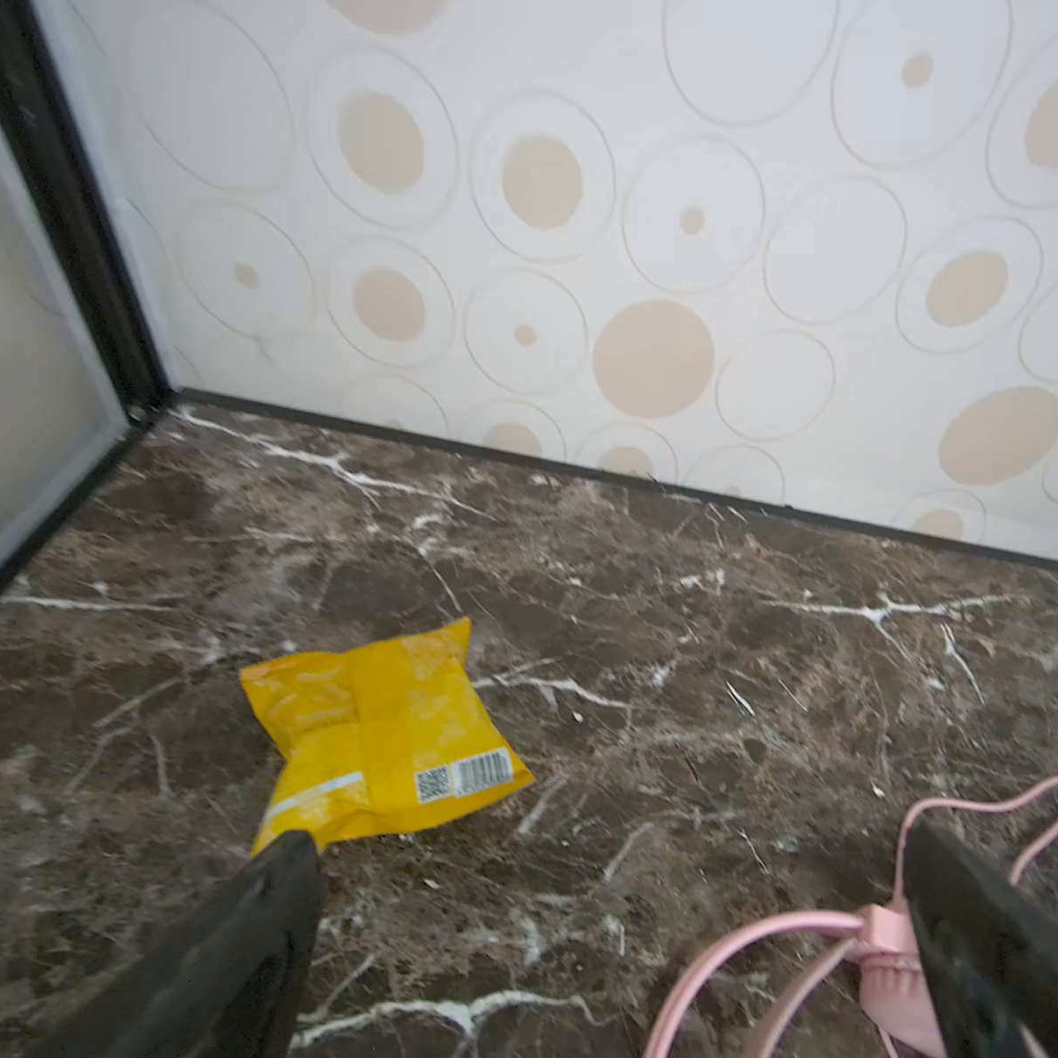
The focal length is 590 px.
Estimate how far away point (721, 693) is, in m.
0.42
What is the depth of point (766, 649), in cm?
45.6
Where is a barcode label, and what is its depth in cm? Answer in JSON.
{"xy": [479, 773], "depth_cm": 30.2}
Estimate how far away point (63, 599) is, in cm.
36.8
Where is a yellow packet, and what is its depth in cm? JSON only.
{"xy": [379, 725], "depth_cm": 29.8}
